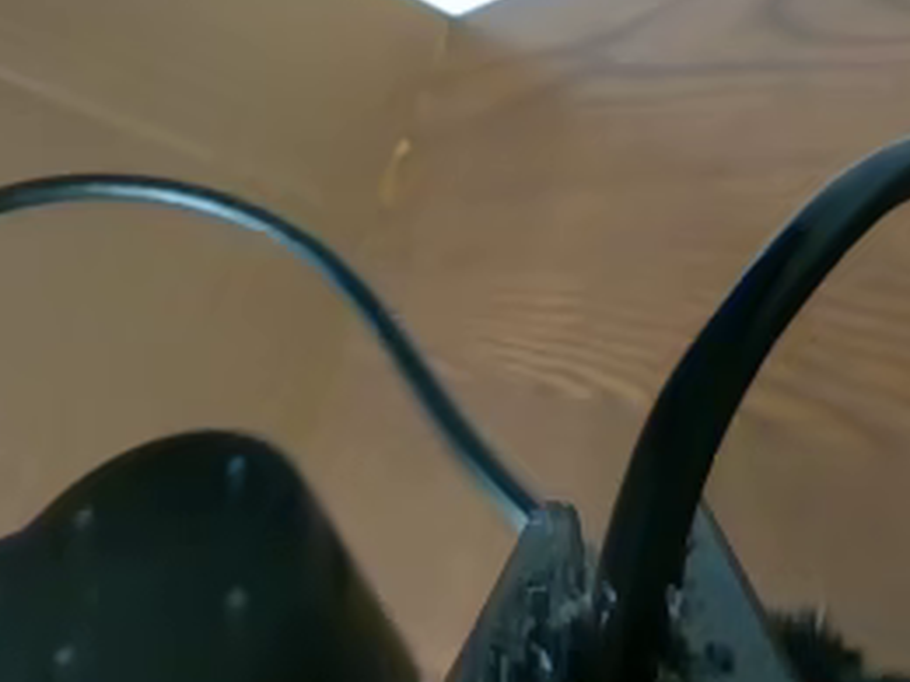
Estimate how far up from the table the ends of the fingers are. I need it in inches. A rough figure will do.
13 inches
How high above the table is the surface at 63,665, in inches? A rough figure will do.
13 inches
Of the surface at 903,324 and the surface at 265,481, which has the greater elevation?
The surface at 265,481
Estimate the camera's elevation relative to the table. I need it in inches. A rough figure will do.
15 inches
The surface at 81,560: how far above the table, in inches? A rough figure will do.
13 inches
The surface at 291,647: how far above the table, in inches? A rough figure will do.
12 inches
